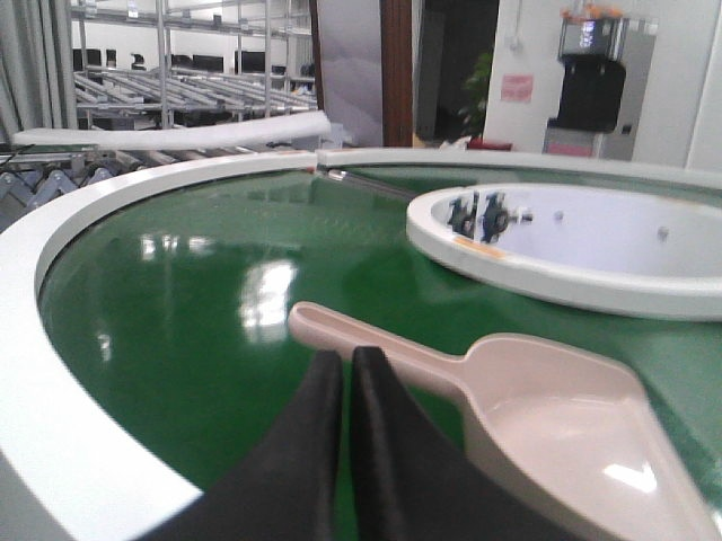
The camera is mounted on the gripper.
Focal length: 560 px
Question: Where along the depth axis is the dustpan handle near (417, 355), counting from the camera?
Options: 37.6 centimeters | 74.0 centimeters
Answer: 37.6 centimeters

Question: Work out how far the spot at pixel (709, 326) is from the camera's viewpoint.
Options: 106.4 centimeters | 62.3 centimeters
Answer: 62.3 centimeters

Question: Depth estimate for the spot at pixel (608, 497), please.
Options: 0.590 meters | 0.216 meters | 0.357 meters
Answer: 0.357 meters

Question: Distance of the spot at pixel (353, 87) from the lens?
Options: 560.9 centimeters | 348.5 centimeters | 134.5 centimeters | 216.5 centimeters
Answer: 216.5 centimeters

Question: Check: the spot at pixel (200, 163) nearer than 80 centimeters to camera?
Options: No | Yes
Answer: No

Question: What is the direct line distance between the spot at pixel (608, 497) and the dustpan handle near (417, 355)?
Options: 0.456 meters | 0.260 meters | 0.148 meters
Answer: 0.148 meters

